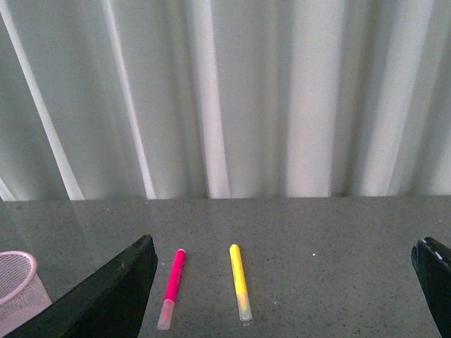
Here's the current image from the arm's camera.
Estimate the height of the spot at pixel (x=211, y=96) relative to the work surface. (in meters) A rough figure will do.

0.22 meters

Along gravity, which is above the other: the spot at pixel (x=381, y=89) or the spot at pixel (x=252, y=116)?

The spot at pixel (x=381, y=89)

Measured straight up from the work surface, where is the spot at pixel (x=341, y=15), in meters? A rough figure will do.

0.34 meters

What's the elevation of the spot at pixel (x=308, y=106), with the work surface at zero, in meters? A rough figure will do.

0.19 meters

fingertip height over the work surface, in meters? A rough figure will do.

0.29 meters

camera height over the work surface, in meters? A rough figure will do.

0.36 meters

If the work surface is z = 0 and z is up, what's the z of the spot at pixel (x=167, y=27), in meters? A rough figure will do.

0.33 meters

